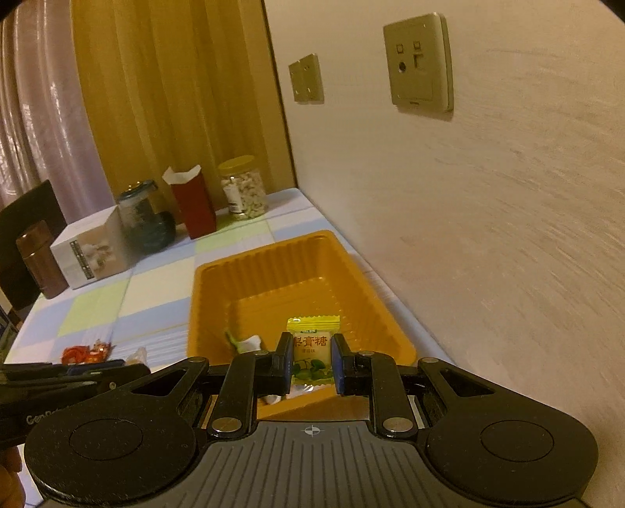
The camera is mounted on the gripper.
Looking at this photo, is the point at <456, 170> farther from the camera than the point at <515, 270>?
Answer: yes
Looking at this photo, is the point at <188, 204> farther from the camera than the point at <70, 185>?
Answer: no
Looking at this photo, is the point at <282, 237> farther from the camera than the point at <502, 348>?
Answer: yes
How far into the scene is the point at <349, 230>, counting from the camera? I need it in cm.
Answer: The camera is 52.2 centimeters from the point at <349, 230>.
